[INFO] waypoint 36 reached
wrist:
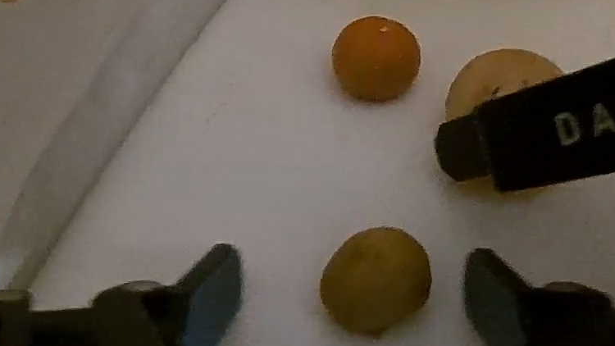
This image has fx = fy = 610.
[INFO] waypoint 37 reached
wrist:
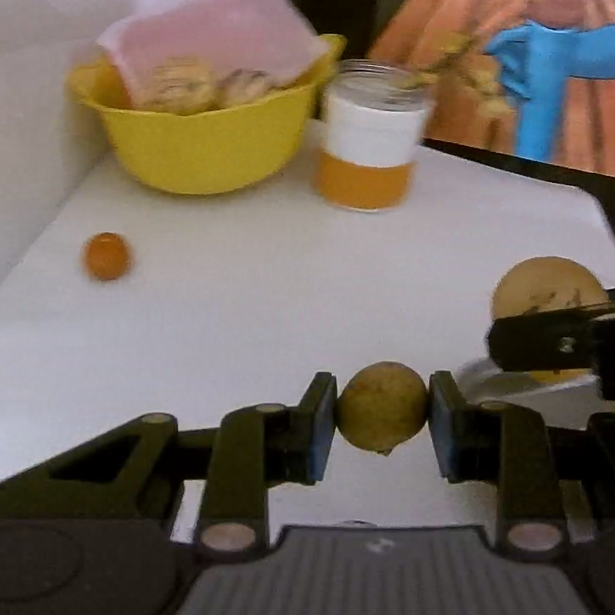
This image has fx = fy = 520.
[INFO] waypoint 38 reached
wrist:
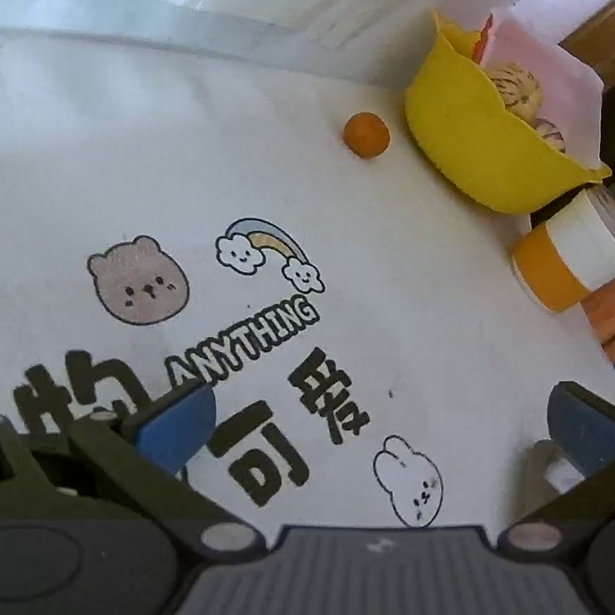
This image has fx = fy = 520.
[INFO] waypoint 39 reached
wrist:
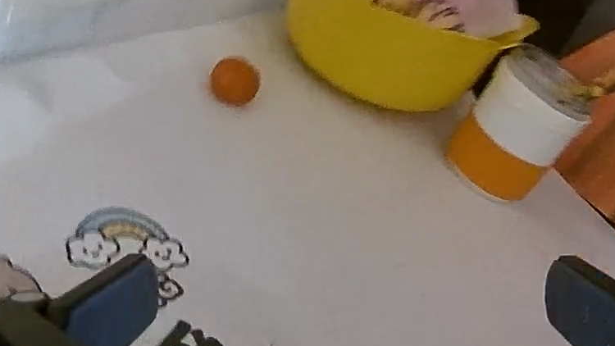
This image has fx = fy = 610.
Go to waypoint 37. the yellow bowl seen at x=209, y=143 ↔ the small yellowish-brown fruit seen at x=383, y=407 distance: 0.256 meters.
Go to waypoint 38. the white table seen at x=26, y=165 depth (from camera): 0.147 meters.
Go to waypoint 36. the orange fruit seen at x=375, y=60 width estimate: 0.033 meters.
